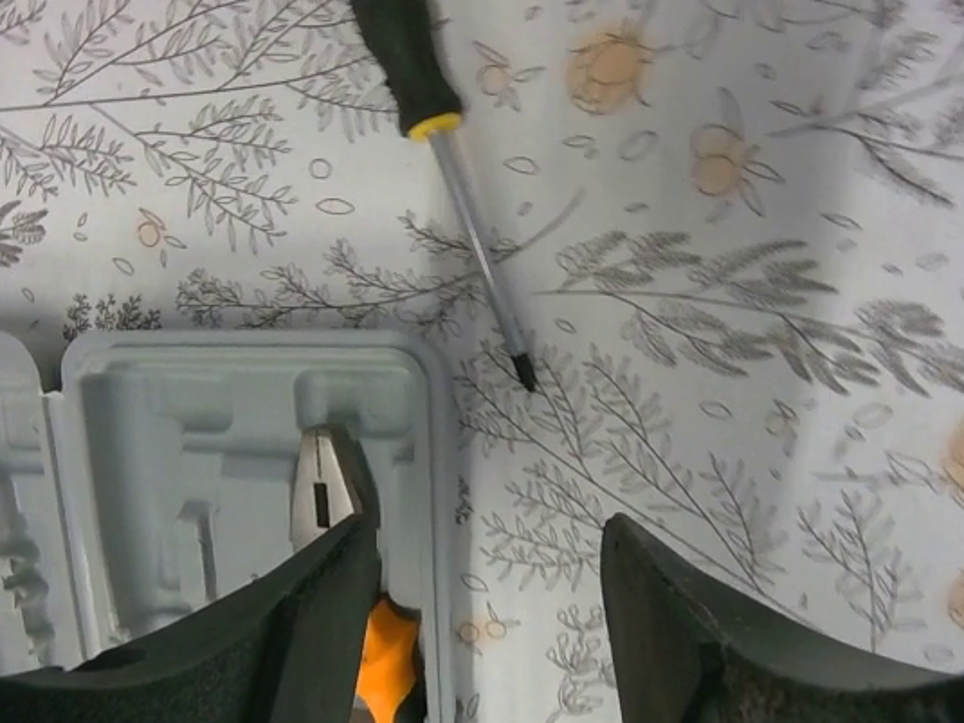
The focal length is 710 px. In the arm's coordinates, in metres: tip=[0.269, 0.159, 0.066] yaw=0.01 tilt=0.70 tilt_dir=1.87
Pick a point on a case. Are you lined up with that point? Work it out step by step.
Case: pixel (80, 514)
Spot straight below the gripper: (537, 461)
Gap right in the image ≈ -0.143 m
Gap up in the image ≈ -0.020 m
Image right, in the arm's axes = (cos(yaw), sin(yaw)) = (cos(0.01), sin(0.01)) = (1.000, 0.010)
Image up, in the arm's axes = (-sin(yaw), cos(yaw)) = (-0.010, 1.000)
Move = gap right × image right + gap up × image up = -0.143 × (1.000, 0.010) + (-0.020) × (-0.010, 1.000) = (-0.143, -0.021) m
New position = tip + move = (0.269, 0.159) + (-0.143, -0.021) = (0.126, 0.138) m
Distance to move = √((-0.143)² + (-0.021)²) = 0.145 m
Lined up (within 0.02 m)? 0.145 ≥ 0.02, so no
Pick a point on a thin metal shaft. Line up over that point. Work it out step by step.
Thin metal shaft: pixel (501, 298)
Spot straight below the gripper: (537, 461)
Gap right in the image ≈ -0.011 m
Gap up in the image ≈ 0.047 m
Image right, in the arm's axes = (cos(yaw), sin(yaw)) = (cos(0.01), sin(0.01)) = (1.000, 0.010)
Image up, in the arm's axes = (-sin(yaw), cos(yaw)) = (-0.010, 1.000)
Move = gap right × image right + gap up × image up = -0.011 × (1.000, 0.010) + 0.047 × (-0.010, 1.000) = (-0.011, 0.047) m
New position = tip + move = (0.269, 0.159) + (-0.011, 0.047) = (0.258, 0.206) m
Distance to move = √((-0.011)² + 0.047²) = 0.048 m
Lined up before the move (within 0.02 m)? 0.048 ≥ 0.02, so no
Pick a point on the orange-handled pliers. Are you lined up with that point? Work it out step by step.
Orange-handled pliers: pixel (332, 482)
Spot straight below the gripper: (537, 461)
Gap right in the image ≈ -0.054 m
Gap up in the image ≈ -0.003 m
Image right, in the arm's axes = (cos(yaw), sin(yaw)) = (cos(0.01), sin(0.01)) = (1.000, 0.010)
Image up, in the arm's axes = (-sin(yaw), cos(yaw)) = (-0.010, 1.000)
Move = gap right × image right + gap up × image up = -0.054 × (1.000, 0.010) + (-0.003) × (-0.010, 1.000) = (-0.054, -0.004) m
New position = tip + move = (0.269, 0.159) + (-0.054, -0.004) = (0.215, 0.155) m
Distance to move = √((-0.054)² + (-0.004)²) = 0.054 m
Lined up (within 0.02 m)? 0.054 ≥ 0.02, so no
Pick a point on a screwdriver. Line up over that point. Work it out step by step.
Screwdriver: pixel (393, 26)
Spot straight below the gripper: (537, 461)
Gap right in the image ≈ -0.034 m
Gap up in the image ≈ 0.113 m
Image right, in the arm's axes = (cos(yaw), sin(yaw)) = (cos(0.01), sin(0.01)) = (1.000, 0.010)
Image up, in the arm's axes = (-sin(yaw), cos(yaw)) = (-0.010, 1.000)
Move = gap right × image right + gap up × image up = -0.034 × (1.000, 0.010) + 0.113 × (-0.010, 1.000) = (-0.035, 0.113) m
New position = tip + move = (0.269, 0.159) + (-0.035, 0.113) = (0.234, 0.272) m
Distance to move = √((-0.035)² + 0.113²) = 0.118 m
Lined up before the move (within 0.02 m)? 0.118 ≥ 0.02, so no
